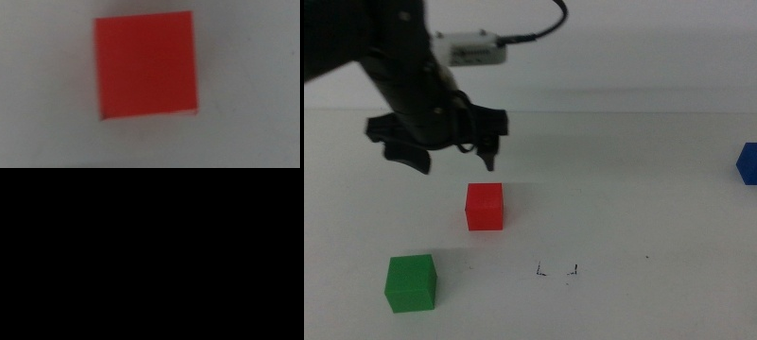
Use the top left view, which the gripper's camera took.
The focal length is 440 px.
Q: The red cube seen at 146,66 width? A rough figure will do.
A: Maybe 5 centimeters.
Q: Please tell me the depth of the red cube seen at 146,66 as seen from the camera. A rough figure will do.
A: It's about 22 centimeters away.
